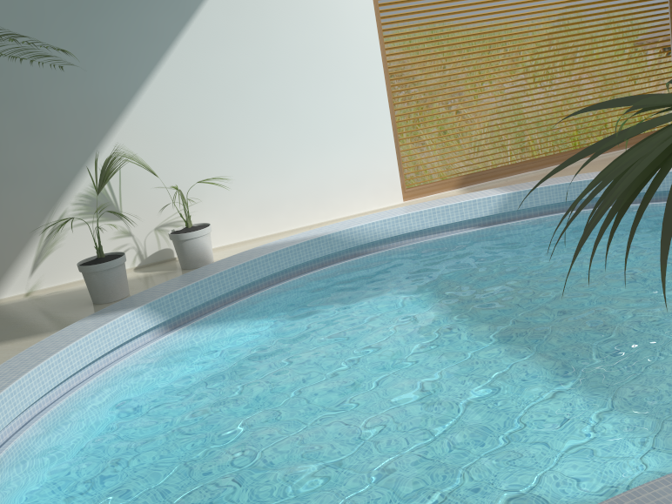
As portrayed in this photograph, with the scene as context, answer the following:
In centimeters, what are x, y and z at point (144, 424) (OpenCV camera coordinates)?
(-119, 108, 491)

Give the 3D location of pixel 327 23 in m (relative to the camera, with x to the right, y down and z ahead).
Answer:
(-0.08, -2.39, 8.09)

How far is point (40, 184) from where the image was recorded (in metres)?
7.49

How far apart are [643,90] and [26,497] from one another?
43.9 feet

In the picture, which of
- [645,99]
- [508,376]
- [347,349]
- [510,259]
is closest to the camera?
[645,99]

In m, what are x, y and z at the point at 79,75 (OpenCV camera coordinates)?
(-2.42, -1.67, 7.42)

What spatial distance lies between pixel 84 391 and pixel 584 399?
3.49m

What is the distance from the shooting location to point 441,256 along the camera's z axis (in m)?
7.40

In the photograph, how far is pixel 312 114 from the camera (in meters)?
8.22

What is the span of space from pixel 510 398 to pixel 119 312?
3.29 metres

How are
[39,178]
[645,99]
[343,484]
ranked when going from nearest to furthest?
[645,99] < [343,484] < [39,178]

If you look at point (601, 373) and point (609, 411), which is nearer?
point (609, 411)

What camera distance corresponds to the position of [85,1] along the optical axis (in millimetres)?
7321

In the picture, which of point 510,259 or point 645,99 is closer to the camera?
point 645,99

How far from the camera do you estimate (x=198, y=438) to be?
4588 millimetres

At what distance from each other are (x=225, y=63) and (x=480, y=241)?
3.13 meters

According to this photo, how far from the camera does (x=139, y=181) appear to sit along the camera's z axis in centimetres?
778

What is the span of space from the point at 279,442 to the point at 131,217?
13.5 feet

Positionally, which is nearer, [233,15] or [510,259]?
[510,259]

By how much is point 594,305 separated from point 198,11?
4.76 meters

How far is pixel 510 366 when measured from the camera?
4771 millimetres

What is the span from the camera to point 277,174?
822cm

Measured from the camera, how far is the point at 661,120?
1.09m
